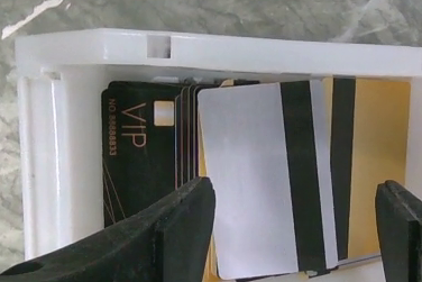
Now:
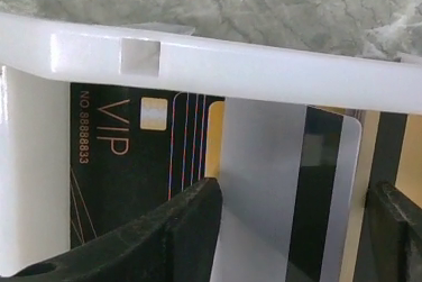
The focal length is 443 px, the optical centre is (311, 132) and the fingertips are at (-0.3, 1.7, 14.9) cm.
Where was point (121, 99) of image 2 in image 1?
[139, 103]
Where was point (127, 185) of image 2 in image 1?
[146, 171]
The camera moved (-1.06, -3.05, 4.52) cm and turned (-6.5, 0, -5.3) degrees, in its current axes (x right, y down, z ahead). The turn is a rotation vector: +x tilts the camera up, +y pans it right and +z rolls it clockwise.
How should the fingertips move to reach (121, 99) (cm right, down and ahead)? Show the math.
Same point in image 1: (139, 103)
Lens distortion: small
Without the rotation = (139, 103) rotated by (6.5, 0, 5.3) degrees = (142, 36)
Shift in y = 36 - 99 = -63 px
Pixels from centre = 36 - 132 = -96 px
Depth = (focal length × move down - pixels from centre × move ahead) / shift = (443 × (-3.05) - (-96) × 4.52) / (-63) = (-1351.15 - (-433.92)) / (-63) = -917.23 / (-63) = 14.6 cm
Right of the camera = (x - centre x) × depth / focal length = (121 - 311) × 14.6 / 443 = -6.3 cm
Down from the camera = (y - centre y) × depth / focal length = (99 - 132) × 14.6 / 443 = -1.1 cm
From the fingertips = (right, down, depth) - fingertips = (-6.3, -1.1, 14.6) - (-0.3, 1.7, 14.9) = (-6.0, -2.8, -0.3) cm
Is that point where the fingertips would close? no
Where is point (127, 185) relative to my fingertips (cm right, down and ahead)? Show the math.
Same point in image 1: (146, 171)
Lens distortion: small
Without the rotation = (146, 171) rotated by (6.5, 0, 5.3) degrees = (146, 105)
Shift in y = 105 - 185 = -80 px
Pixels from centre = 105 - 132 = -27 px
Depth = (focal length × move down - pixels from centre × move ahead) / shift = (443 × (-3.05) - (-27) × 4.52) / (-80) = (-1351.15 - (-122.04)) / (-80) = -1229.11 / (-80) = 15.4 cm
Right of the camera = (x - centre x) × depth / focal length = (127 - 311) × 15.4 / 443 = -6.4 cm
Down from the camera = (y - centre y) × depth / focal length = (185 - 132) × 15.4 / 443 = 1.8 cm
From the fingertips = (right, down, depth) - fingertips = (-6.4, 1.8, 15.4) - (-0.3, 1.7, 14.9) = (-6.1, 0.1, 0.5) cm
Is that point where the fingertips would close? no
